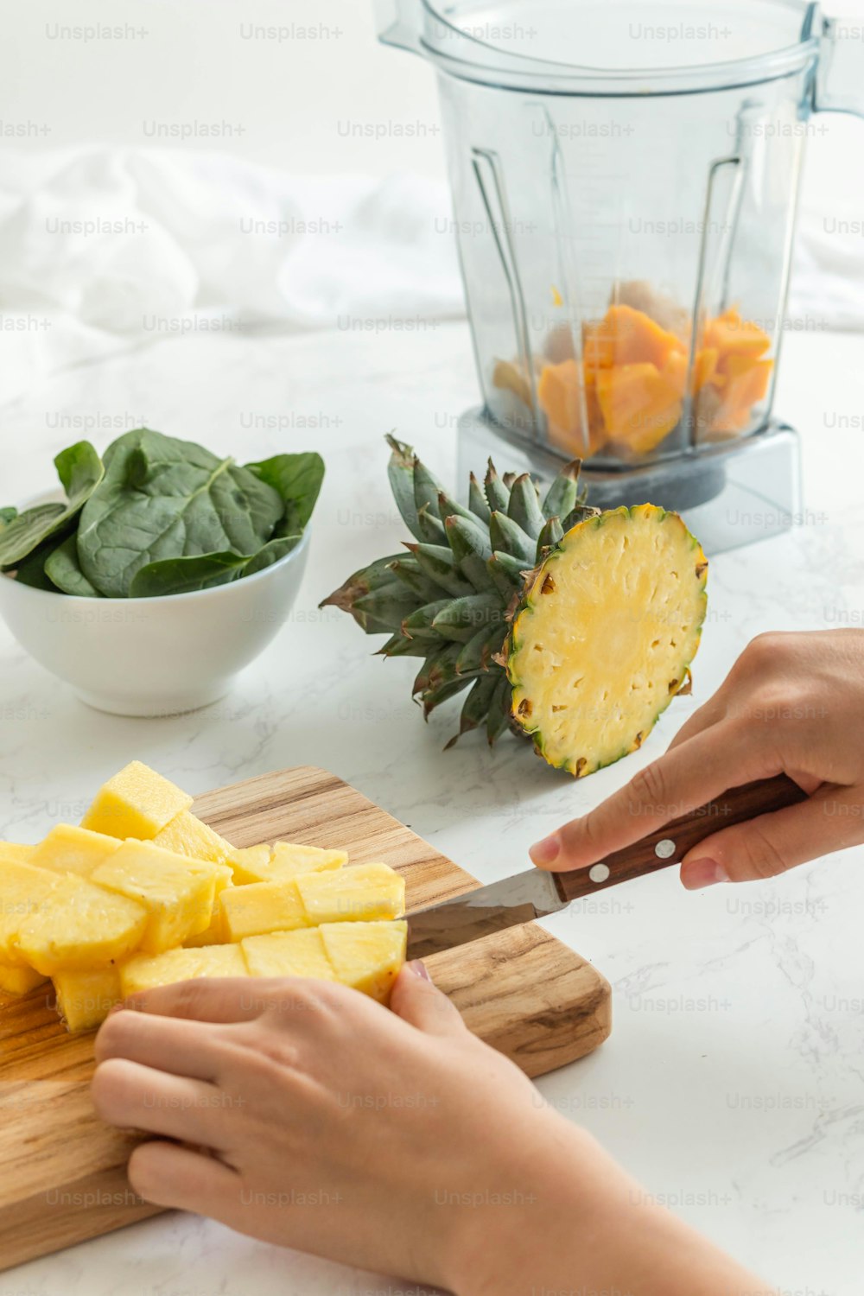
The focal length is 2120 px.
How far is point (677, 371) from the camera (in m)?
0.970
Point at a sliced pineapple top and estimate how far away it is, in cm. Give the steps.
Location: (606, 637)
Endpoints: (555, 764), (658, 510)
Apparent size = √((658 - 555)² + (764 - 510)²) = 274 px
Actual size ≈ 10.6 cm
Depth = focal length × actual size / apparent size = 2120 × 10.6 / 274 = 82.0 cm
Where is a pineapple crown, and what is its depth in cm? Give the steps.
Location: (461, 578)
Endpoints: (425, 715), (495, 469)
Apparent size = √((495 - 425)² + (715 - 469)²) = 256 px
Actual size ≈ 10.1 cm
Depth = focal length × actual size / apparent size = 2120 × 10.1 / 256 = 83.6 cm
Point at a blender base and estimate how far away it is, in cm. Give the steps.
Location: (680, 484)
Endpoints: (460, 450), (799, 499)
Apparent size = √((799 - 460)² + (499 - 450)²) = 343 px
Actual size ≈ 16.6 cm
Depth = focal length × actual size / apparent size = 2120 × 16.6 / 343 = 102.6 cm
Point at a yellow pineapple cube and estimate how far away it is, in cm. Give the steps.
Location: (79, 927)
Endpoints: (17, 943), (145, 912)
Apparent size = √((145 - 17)² + (943 - 912)²) = 132 px
Actual size ≈ 4.4 cm
Depth = focal length × actual size / apparent size = 2120 × 4.4 / 132 = 70.7 cm
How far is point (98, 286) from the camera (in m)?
1.303
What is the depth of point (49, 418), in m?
1.211
